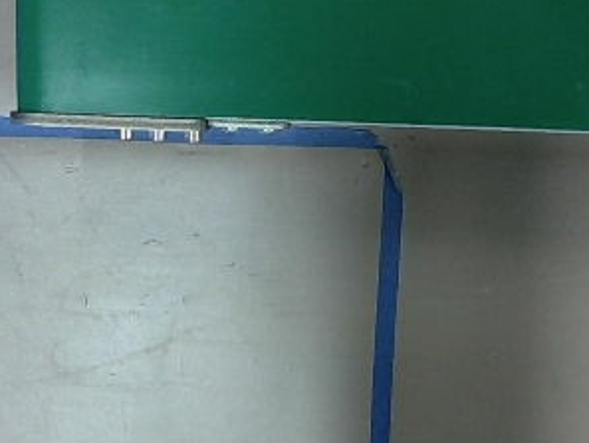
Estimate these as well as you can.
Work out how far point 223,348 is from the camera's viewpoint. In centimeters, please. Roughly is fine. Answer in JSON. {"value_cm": 47}
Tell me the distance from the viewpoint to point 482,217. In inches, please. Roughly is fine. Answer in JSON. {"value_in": 18}
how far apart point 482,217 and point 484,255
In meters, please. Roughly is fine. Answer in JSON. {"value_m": 0.02}
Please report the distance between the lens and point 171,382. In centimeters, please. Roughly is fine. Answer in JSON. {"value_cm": 48}
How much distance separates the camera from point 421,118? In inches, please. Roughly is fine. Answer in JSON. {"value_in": 15}
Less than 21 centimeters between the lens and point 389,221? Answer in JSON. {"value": false}
